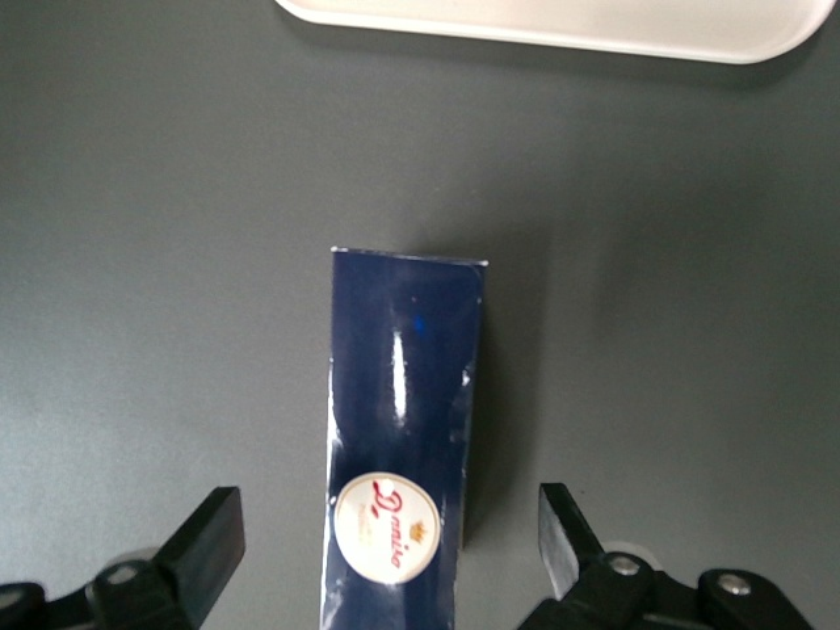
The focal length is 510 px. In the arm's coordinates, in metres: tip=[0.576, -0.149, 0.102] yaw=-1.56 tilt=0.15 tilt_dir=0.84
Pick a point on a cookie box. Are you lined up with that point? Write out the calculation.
Cookie box: at (400, 458)
Where the gripper would land: (385, 484)
Error right in the picture ≈ 0.010 m
Error up in the picture ≈ 0.021 m
Picture right, in the arm's axes = (cos(yaw), sin(yaw)) = (cos(-1.56), sin(-1.56)) = (0.011, -1.000)
Picture up, in the arm's axes = (-sin(yaw), cos(yaw)) = (1.000, 0.011)
Move = error right × picture right + error up × picture up = 0.010 × (0.011, -1.000) + 0.021 × (1.000, 0.011) = (0.021, -0.010) m
Goal = tip + move = (0.576, -0.149) + (0.021, -0.010) = (0.597, -0.159) m
Length of the move = √(0.021² + (-0.010)²) = 0.023 m
Lined up (within 0.02 m)? 0.023 ≥ 0.02, so no
